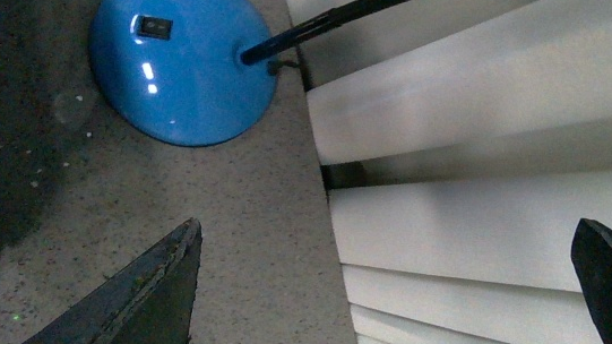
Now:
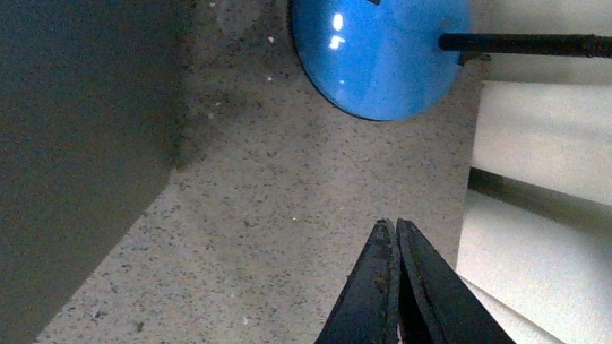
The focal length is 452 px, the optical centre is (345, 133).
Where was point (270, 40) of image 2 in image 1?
[79, 99]
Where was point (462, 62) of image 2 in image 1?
[273, 73]
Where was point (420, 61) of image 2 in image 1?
[230, 81]
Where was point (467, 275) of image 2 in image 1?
[349, 259]
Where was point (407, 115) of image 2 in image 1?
[240, 132]
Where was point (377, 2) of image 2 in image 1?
[167, 38]
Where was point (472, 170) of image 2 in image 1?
[323, 167]
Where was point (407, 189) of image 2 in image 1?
[265, 199]
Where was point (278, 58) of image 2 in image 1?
[93, 113]
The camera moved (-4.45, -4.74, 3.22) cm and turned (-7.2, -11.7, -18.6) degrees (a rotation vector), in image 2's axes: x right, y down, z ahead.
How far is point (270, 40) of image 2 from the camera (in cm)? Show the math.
Match in image 1: (79, 99)
Lens distortion: small
Without the rotation = (79, 99) rotated by (7.2, 11.7, 18.6) degrees = (216, -17)
Disparity in y = -17 - 40 = -57 px
Pixels from centre = -17 - 133 = -150 px
Depth = (focal length · move down - pixels from centre · move ahead) / disparity = (452 · (-4.74) - (-150) · 3.22) / (-57) = (-2142.48 - (-483)) / (-57) = -1659.48 / (-57) = 29.1 cm
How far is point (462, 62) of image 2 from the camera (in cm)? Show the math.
Match in image 1: (273, 73)
Lens distortion: small
Without the rotation = (273, 73) rotated by (7.2, 11.7, 18.6) degrees = (396, 10)
Disparity in x = 396 - 462 = -66 px
Pixels from centre = 396 - 345 = 51 px
Depth = (focal length · move right - pixels from centre · move ahead) / disparity = (452 · (-4.45) - 51 · 3.22) / (-66) = (-2011.4 - 164.22) / (-66) = -2175.62 / (-66) = 33.0 cm
